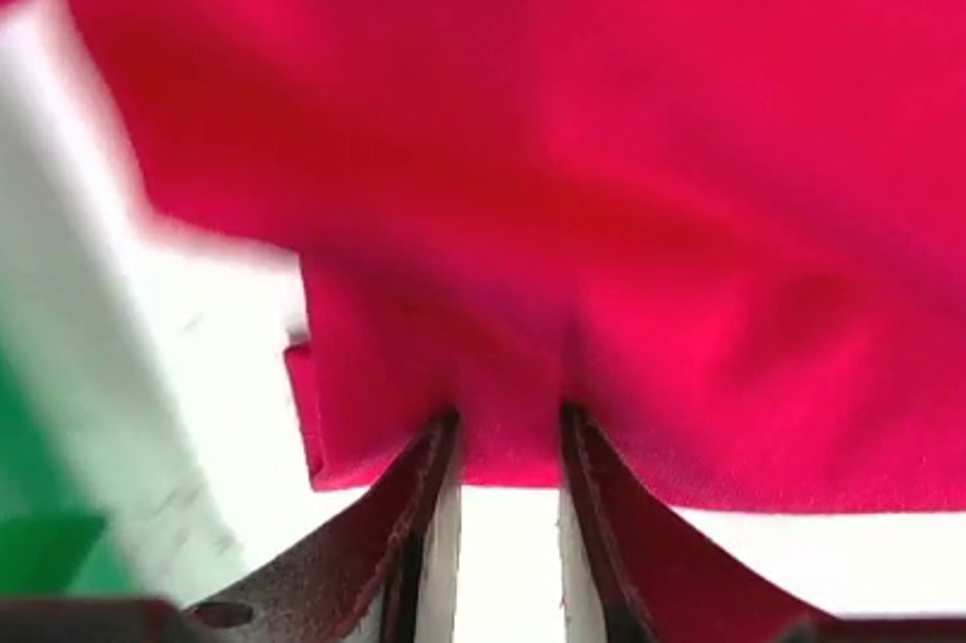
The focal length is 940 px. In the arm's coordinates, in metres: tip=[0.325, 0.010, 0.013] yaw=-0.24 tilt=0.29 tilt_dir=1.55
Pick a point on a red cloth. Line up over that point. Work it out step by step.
Red cloth: pixel (787, 103)
Where the gripper would land: (509, 420)
Error right in the image ≈ 0.037 m
Error up in the image ≈ 0.054 m
Image right, in the arm's axes = (cos(yaw), sin(yaw)) = (cos(-0.24), sin(-0.24)) = (0.971, -0.238)
Image up, in the arm's axes = (-sin(yaw), cos(yaw)) = (0.238, 0.971)
Move = error right × image right + error up × image up = 0.037 × (0.971, -0.238) + 0.054 × (0.238, 0.971) = (0.049, 0.044) m
Target = tip + move = (0.325, 0.010) + (0.049, 0.044) = (0.374, 0.054) m
Length of the move = √(0.049² + 0.044²) = 0.066 m
Lined up before moving (within 0.02 m)? 0.066 ≥ 0.02, so no
